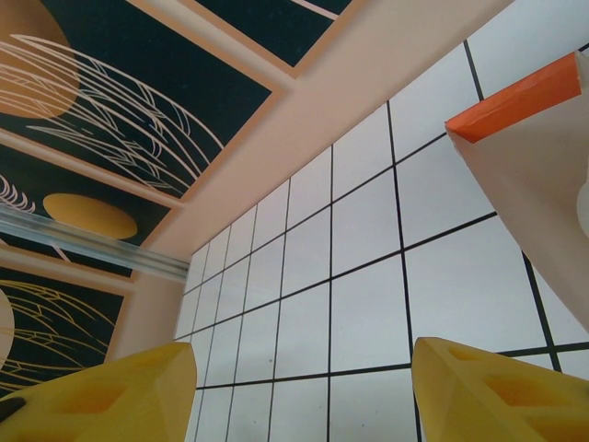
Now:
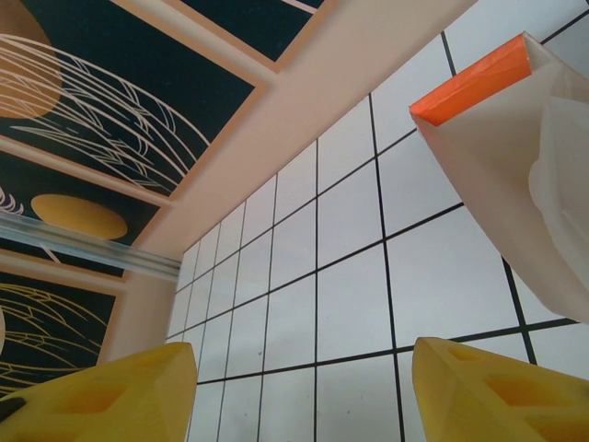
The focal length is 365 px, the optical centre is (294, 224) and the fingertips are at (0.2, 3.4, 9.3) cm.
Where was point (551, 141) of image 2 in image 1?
out of view
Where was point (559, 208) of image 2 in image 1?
out of view
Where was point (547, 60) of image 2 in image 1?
out of view
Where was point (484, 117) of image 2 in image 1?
[524, 132]
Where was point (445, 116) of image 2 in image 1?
[484, 133]
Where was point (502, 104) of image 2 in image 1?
[544, 120]
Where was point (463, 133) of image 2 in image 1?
[502, 150]
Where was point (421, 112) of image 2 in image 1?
[457, 128]
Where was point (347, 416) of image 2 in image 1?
[361, 430]
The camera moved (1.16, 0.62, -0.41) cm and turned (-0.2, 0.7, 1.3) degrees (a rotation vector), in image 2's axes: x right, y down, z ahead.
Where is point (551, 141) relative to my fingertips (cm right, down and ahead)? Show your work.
Same point in image 1: out of view, so can't triangulate
Estimated depth ≈ 12.8 cm
Right of the camera ≈ 9.2 cm
Down from the camera ≈ -3.0 cm
Offset = (right, down, depth) - fingertips = (9.2, -3.0, 12.8) - (0.2, 3.4, 9.3) = (9.0, -6.4, 3.5) cm
Between the fingers? no
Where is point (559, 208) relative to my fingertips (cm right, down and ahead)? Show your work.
Same point in image 1: out of view, so can't triangulate
Estimated depth ≈ 12.6 cm
Right of the camera ≈ 9.3 cm
Down from the camera ≈ -0.6 cm
Offset = (right, down, depth) - fingertips = (9.3, -0.6, 12.6) - (0.2, 3.4, 9.3) = (9.1, -4.0, 3.3) cm
Between the fingers? no
